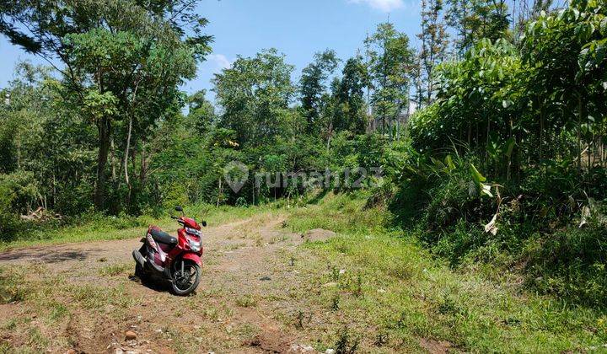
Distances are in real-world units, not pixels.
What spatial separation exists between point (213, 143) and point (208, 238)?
1482 centimetres

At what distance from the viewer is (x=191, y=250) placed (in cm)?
471

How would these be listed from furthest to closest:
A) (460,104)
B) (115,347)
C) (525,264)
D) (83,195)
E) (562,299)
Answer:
(83,195) → (460,104) → (525,264) → (562,299) → (115,347)

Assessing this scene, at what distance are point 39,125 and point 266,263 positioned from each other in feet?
54.2

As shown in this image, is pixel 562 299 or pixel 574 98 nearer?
pixel 562 299

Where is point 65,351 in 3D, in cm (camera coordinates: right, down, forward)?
(-186, 136, 304)

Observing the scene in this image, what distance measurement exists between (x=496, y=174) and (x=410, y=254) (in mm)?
2075

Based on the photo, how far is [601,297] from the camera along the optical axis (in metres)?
4.03

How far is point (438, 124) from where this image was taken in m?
8.91

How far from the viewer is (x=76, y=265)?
19.9 feet

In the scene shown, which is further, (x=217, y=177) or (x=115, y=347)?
(x=217, y=177)

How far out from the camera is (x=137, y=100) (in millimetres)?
12891

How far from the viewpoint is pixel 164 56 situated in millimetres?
10836

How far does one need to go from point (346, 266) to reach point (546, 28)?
4.46 meters

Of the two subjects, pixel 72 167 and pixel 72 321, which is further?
pixel 72 167

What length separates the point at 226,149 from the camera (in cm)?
2127

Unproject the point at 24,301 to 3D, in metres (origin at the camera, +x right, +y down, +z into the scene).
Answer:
(-2.85, 1.27, 3.97)

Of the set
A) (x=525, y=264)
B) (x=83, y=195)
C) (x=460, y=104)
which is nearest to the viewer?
(x=525, y=264)

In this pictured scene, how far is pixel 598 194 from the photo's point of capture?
5.28 metres

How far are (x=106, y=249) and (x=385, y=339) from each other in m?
6.69

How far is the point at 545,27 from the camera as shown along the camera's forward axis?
545 cm

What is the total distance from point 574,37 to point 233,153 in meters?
17.2

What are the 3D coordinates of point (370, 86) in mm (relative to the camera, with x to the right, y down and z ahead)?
(3324, -4495, 19281)
